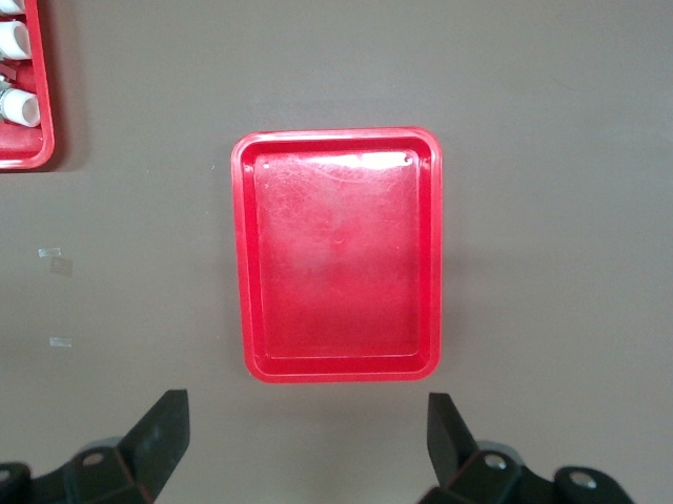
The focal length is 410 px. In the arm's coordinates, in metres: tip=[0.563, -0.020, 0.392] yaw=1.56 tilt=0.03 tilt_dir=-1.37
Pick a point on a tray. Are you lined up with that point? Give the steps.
Tray: at (338, 207)
Going straight down, the gripper lands at: (337, 262)
Gap right in the picture ~ 0.001 m
Gap up in the picture ~ 0.074 m
Picture right, in the arm's axes = (cos(yaw), sin(yaw)) = (cos(1.56), sin(1.56)) = (0.011, 1.000)
Picture up, in the arm's axes = (-sin(yaw), cos(yaw)) = (-1.000, 0.011)
Move = gap right * picture right + gap up * picture up = 0.001 * (0.011, 1.000) + 0.074 * (-1.000, 0.011) = (-0.074, 0.002) m
Target = tip + move = (0.563, -0.020) + (-0.074, 0.002) = (0.489, -0.018) m
Distance to move = sqrt((-0.074)**2 + 0.002**2) = 0.074 m
Lined up (within 0.02 m)? 0.074 >= 0.02, so no
